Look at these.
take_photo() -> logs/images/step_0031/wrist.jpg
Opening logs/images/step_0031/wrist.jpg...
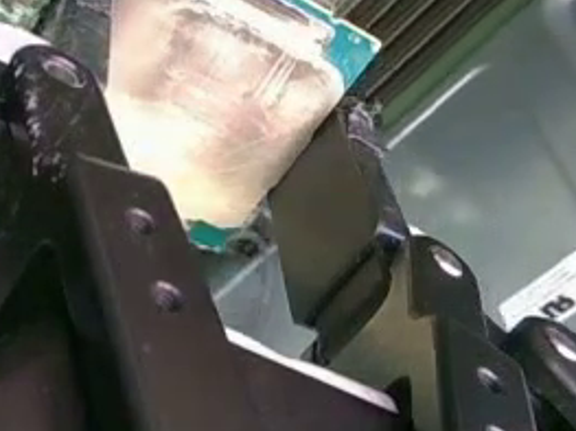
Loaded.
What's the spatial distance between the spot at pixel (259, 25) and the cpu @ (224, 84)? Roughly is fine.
About 12 millimetres.
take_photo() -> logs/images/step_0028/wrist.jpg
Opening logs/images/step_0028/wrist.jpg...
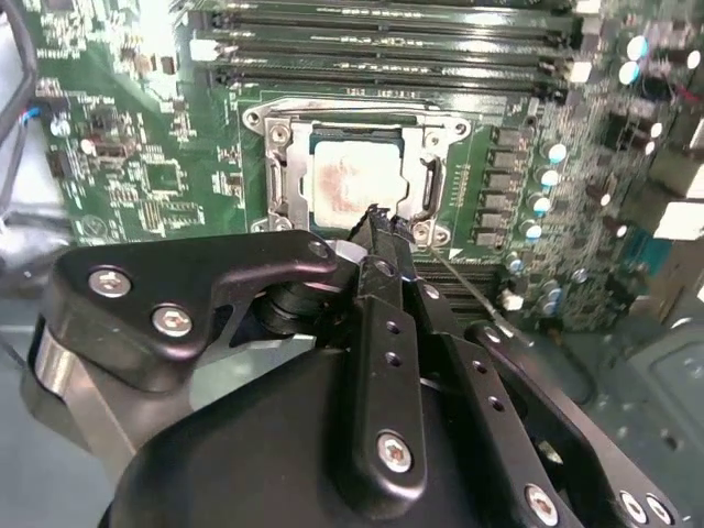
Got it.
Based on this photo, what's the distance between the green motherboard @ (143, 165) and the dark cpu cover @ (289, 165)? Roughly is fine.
Roughly 71 millimetres in a straight line.
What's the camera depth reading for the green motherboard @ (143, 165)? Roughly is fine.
Roughly 206 millimetres from the viewpoint.
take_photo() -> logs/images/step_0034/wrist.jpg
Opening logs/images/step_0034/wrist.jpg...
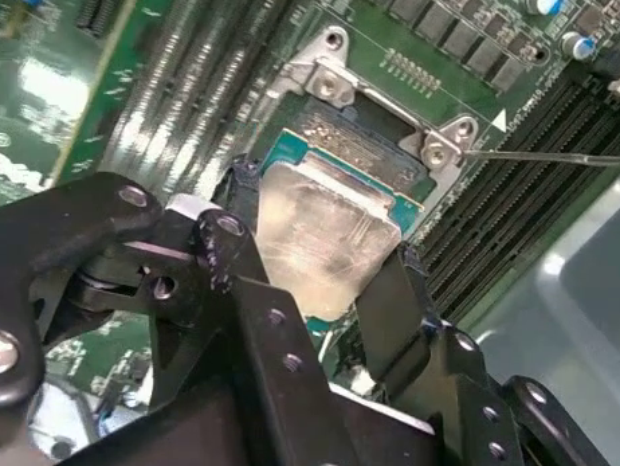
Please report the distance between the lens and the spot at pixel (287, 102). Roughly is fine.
Roughly 183 millimetres from the viewpoint.
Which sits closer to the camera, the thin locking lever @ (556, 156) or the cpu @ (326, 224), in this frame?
The cpu.
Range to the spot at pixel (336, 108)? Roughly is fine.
It's 183 millimetres away.
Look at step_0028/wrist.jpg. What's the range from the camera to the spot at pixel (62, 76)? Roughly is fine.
The spot at pixel (62, 76) sits about 185 millimetres away.
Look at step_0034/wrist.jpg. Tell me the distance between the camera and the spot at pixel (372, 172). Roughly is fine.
195 millimetres from the camera.
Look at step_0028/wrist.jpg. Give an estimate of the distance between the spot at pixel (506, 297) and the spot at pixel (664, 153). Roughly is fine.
It's about 99 millimetres.
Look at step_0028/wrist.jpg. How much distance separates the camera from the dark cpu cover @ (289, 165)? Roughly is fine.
About 199 millimetres.
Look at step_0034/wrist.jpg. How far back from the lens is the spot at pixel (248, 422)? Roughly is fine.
I'd estimate 69 millimetres.
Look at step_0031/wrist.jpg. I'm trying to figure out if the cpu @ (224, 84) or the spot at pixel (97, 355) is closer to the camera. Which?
The spot at pixel (97, 355), it seems.
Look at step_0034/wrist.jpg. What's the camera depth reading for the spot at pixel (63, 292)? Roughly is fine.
That's 94 millimetres.
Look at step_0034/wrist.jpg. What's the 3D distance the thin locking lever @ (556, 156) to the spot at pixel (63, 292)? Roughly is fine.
Somewhere around 172 millimetres.
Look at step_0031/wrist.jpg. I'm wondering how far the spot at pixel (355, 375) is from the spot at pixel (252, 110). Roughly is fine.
About 53 millimetres, straight-line.
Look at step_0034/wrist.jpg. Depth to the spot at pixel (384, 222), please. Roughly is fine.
About 146 millimetres from the camera.
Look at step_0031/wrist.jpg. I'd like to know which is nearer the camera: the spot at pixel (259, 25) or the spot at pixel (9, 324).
It looks like the spot at pixel (9, 324) is nearer.
